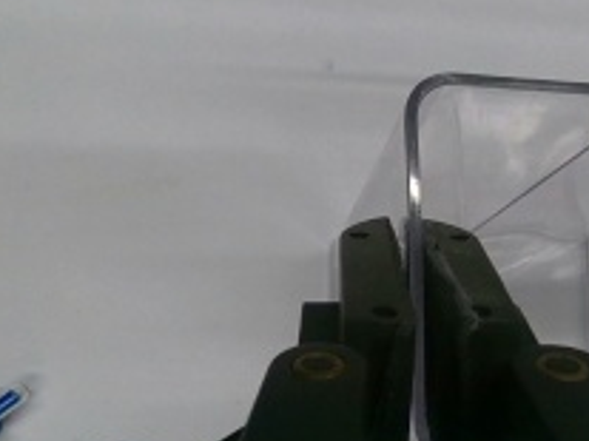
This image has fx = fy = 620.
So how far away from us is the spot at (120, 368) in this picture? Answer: Around 18.4 centimetres.
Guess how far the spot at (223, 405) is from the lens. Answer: The depth is 18.3 centimetres.
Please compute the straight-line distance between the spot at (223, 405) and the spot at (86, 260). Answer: ~5.9 centimetres
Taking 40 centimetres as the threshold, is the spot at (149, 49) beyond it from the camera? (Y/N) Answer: N.
